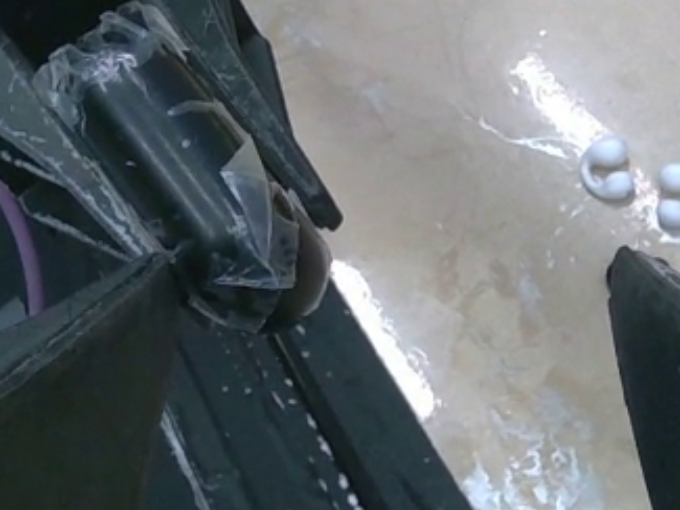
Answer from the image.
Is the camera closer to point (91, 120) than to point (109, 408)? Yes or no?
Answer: no
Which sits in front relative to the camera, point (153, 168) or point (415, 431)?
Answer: point (153, 168)
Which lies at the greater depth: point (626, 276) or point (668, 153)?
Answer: point (668, 153)
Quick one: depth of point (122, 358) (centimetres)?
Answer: 11.9 cm
